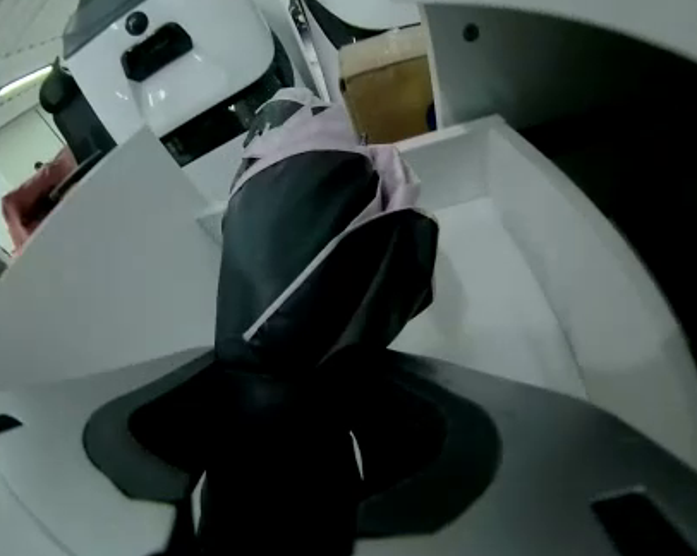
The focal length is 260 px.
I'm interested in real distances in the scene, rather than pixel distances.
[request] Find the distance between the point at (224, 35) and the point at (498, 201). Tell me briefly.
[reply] I'd say 61.7 cm.
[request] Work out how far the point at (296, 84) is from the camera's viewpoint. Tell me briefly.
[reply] About 54.3 cm.
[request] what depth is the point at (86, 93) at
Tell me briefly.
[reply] Roughly 30.8 cm from the viewpoint.
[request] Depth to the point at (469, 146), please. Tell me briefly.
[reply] Depth: 20.7 cm.
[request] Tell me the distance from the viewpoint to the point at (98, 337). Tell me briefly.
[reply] It's about 13.0 cm away.
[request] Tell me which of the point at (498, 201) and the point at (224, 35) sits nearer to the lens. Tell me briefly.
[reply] The point at (498, 201) is in front.
